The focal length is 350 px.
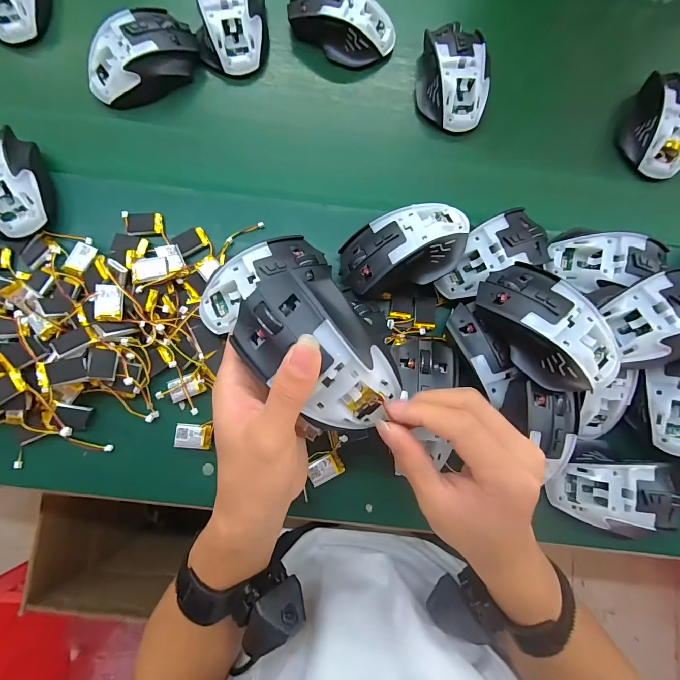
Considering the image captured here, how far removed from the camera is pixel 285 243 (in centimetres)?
31.5

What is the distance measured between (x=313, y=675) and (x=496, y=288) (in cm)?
30.8

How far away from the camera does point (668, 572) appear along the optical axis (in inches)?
41.17

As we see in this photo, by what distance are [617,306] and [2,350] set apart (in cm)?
51.2

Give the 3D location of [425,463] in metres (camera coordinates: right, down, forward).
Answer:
(0.051, 0.074, 0.211)

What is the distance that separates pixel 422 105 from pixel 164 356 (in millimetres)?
369

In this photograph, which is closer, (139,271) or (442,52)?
(139,271)

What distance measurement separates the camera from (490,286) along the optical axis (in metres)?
0.291

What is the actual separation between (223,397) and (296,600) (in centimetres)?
15.3

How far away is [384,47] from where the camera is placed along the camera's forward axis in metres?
0.383

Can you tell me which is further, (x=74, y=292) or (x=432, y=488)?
(x=74, y=292)

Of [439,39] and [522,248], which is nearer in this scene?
[522,248]

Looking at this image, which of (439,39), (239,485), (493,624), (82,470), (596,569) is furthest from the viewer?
(596,569)

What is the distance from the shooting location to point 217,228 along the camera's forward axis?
0.365 meters

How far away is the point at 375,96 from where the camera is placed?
1.269 ft

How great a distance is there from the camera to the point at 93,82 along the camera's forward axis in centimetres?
36.8

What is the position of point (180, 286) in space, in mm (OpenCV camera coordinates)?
(-150, -51, 334)

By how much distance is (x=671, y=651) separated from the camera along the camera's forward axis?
40.22 inches

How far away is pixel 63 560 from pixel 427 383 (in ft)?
2.551

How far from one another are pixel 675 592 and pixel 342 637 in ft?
4.417

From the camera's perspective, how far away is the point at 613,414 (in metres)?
0.312

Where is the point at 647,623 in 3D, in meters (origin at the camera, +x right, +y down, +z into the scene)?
(0.900, 0.831, 1.036)

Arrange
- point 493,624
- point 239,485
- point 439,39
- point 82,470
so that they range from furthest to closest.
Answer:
point 439,39, point 82,470, point 493,624, point 239,485
